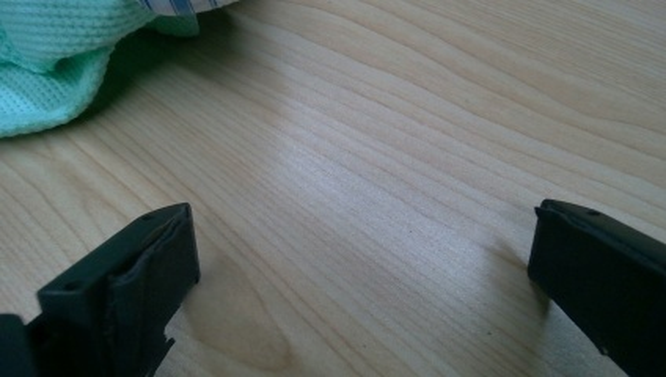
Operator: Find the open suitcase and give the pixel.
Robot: not in frame
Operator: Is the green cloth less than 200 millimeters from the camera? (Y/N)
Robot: Y
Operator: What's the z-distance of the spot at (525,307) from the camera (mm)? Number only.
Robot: 91
